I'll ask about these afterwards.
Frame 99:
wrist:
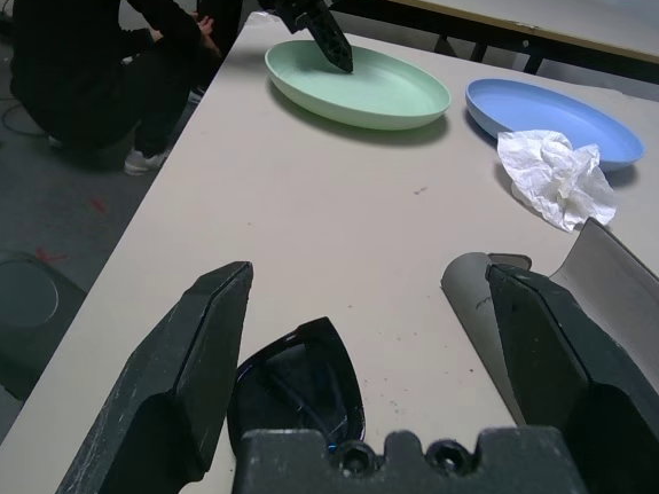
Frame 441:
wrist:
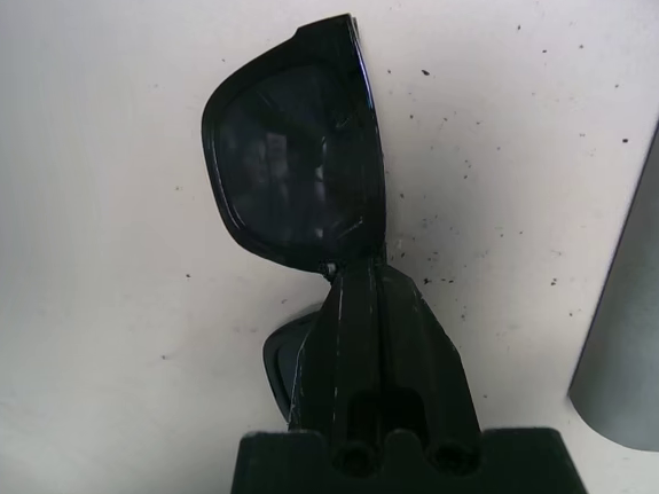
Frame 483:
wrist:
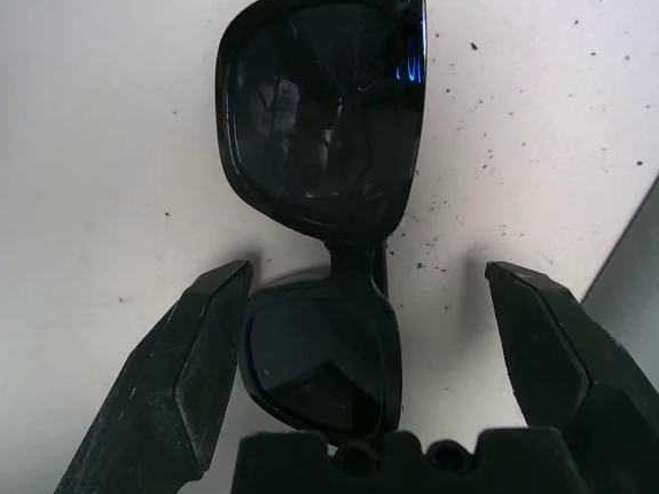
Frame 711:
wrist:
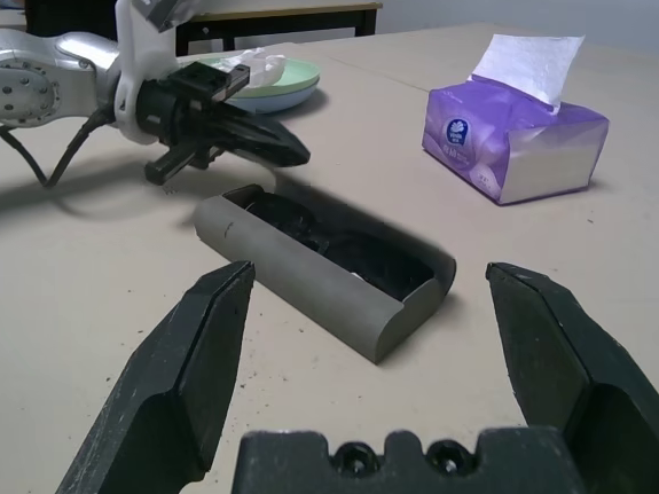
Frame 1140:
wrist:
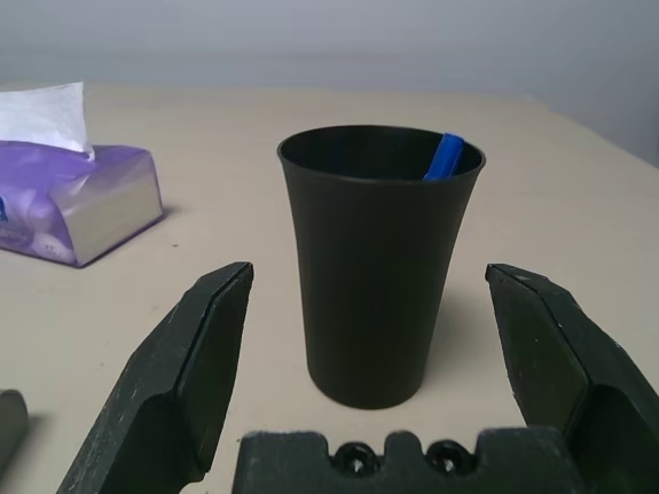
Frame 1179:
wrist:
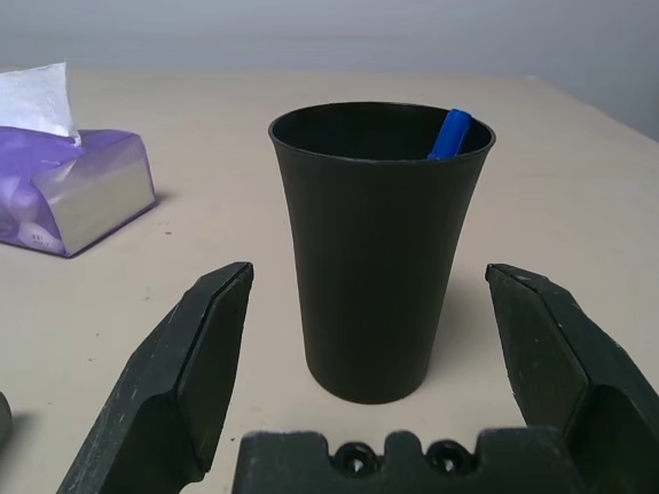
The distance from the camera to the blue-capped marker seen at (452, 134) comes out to 18.1 centimeters.
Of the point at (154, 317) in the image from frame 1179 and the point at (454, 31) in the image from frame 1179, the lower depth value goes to the point at (154, 317) in the image from frame 1179.
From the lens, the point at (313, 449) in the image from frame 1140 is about 6.2 centimeters away.
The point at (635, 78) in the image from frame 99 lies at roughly 114.9 centimeters from the camera.
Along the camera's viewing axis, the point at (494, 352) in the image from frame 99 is 22.0 centimeters out.
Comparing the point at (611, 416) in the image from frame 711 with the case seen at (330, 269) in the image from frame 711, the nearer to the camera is the point at (611, 416) in the image from frame 711.
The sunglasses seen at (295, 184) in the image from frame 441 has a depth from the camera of 13.3 centimeters.
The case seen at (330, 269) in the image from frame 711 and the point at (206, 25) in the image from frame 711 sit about 112.9 centimeters from each other.
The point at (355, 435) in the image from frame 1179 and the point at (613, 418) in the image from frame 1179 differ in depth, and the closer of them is the point at (613, 418) in the image from frame 1179.
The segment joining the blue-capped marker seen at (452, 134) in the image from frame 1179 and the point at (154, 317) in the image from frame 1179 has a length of 18.5 centimeters.
